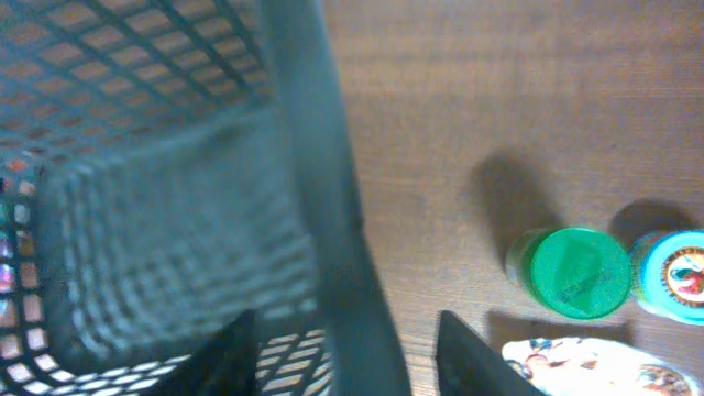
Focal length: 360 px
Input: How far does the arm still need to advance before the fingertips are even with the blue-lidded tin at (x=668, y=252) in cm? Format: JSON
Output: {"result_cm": 17}
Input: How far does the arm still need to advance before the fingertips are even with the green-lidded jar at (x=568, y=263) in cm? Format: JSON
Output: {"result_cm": 14}
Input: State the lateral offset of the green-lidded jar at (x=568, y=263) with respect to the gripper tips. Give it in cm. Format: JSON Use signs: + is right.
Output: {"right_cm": 16}
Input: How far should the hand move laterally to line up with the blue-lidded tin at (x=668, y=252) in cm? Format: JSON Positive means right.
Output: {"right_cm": 26}
